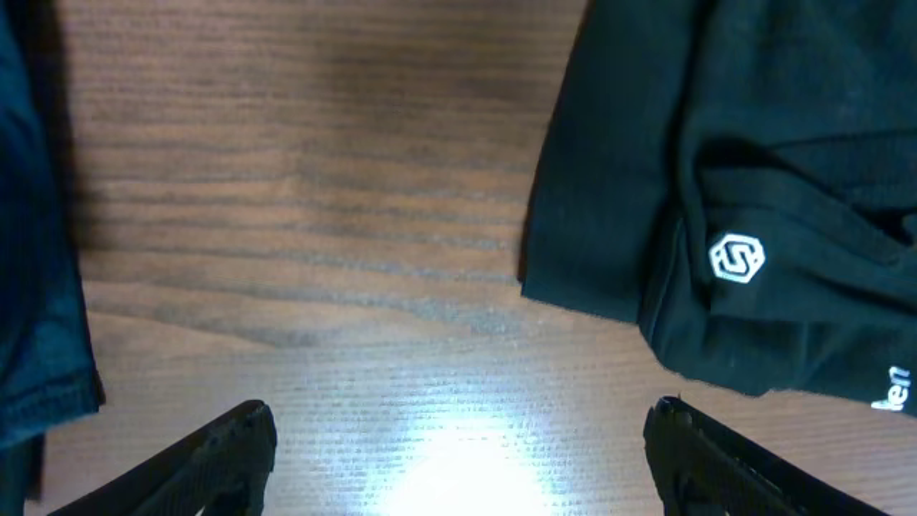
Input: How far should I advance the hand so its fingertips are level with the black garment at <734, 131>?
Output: 123 mm
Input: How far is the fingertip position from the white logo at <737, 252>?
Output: 131 mm
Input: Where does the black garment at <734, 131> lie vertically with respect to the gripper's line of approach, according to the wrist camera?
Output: up: 36 mm
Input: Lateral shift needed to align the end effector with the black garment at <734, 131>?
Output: right: 112 mm
